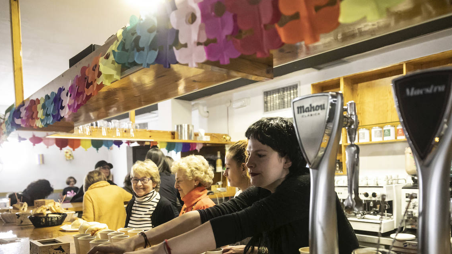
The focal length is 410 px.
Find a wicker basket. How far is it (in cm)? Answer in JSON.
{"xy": [48, 220], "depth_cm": 276.7}
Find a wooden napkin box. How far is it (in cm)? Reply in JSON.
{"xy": [49, 252], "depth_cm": 150.3}
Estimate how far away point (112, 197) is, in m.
3.24
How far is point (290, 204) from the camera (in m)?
1.20
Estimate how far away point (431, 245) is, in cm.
78.1
